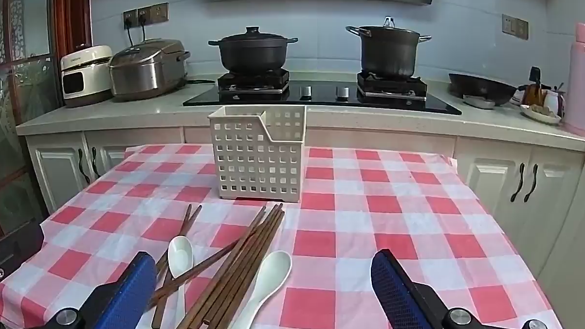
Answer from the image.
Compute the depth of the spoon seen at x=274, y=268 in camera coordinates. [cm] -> 33.5 centimetres from the camera.
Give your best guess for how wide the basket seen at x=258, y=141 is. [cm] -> Something like 14.3 centimetres.
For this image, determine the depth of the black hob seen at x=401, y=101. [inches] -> Depth: 31.3 inches.
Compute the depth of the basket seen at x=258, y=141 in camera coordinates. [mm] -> Depth: 459 millimetres.
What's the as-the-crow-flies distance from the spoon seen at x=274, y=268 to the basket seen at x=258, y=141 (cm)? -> ~20.3 centimetres
